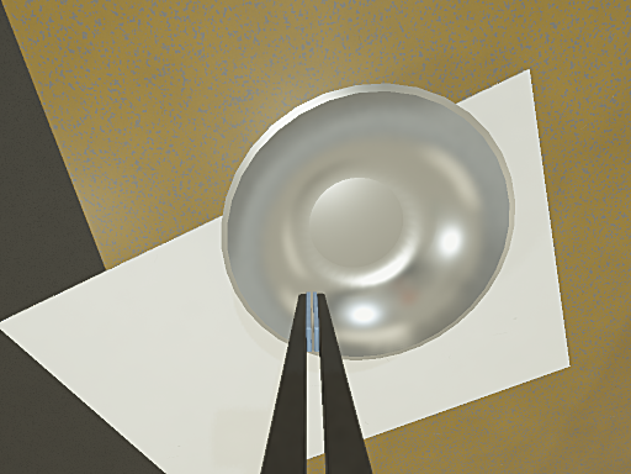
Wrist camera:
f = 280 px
[INFO] distance camera to the bowl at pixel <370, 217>: 0.18 metres
[INFO] the spot at pixel <360, 78> distance (gripper tips): 0.13 metres
[INFO] end effector tip to the spot at pixel <457, 341> distance: 0.19 metres
[INFO] gripper tip distance to the spot at pixel <272, 106>: 0.12 metres
[INFO] lateral and vertical gripper move to the bowl: Right 0.04 metres, up 0.00 metres
